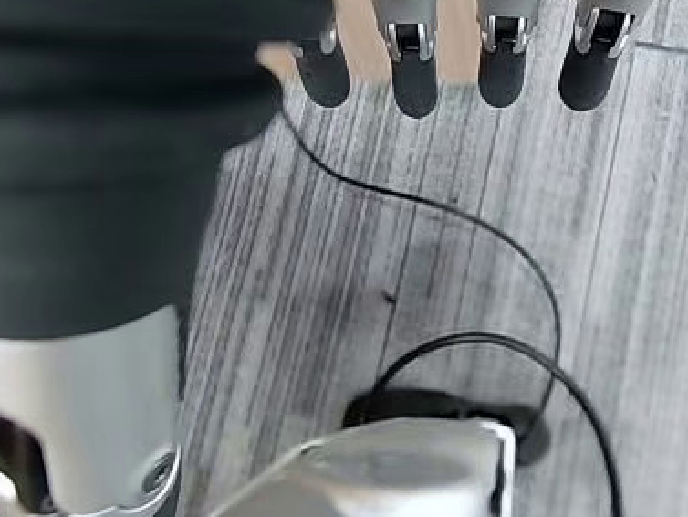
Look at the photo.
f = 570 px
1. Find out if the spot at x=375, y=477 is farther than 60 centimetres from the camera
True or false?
false
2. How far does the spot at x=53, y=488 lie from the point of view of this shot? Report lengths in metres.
0.070 metres
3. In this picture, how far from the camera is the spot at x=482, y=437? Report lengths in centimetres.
30.8 centimetres
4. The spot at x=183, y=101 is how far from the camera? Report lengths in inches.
1.9 inches
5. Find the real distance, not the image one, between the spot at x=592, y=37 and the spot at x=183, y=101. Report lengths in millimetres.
134 millimetres
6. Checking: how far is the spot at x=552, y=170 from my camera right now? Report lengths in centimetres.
52.9 centimetres
